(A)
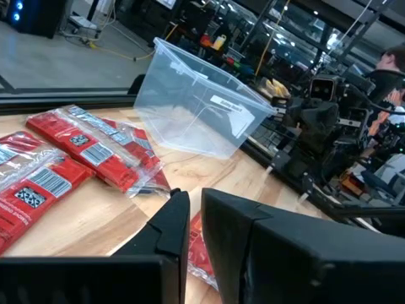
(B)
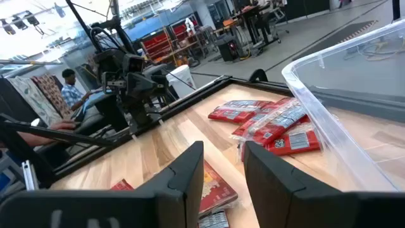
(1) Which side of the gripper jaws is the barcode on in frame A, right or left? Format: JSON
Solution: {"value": "left"}
